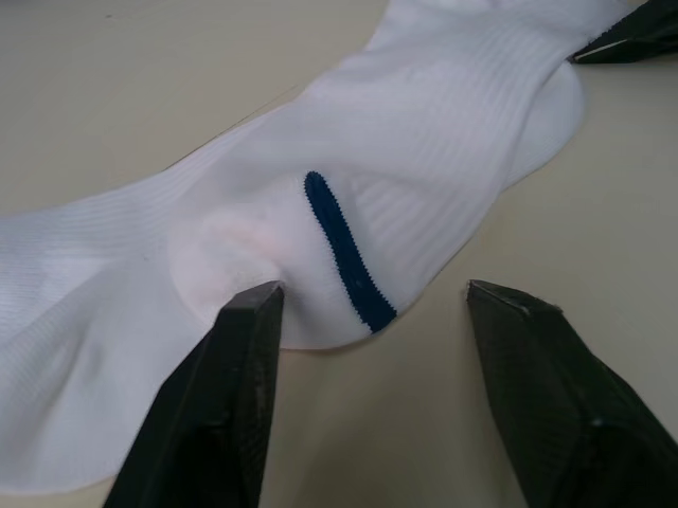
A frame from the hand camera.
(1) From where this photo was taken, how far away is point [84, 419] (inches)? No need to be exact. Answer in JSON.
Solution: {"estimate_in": 4}
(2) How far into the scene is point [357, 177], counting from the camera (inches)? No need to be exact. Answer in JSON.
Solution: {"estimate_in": 5}
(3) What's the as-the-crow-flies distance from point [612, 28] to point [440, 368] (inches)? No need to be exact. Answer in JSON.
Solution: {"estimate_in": 6}
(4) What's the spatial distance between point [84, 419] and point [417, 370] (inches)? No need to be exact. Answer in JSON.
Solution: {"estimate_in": 3}
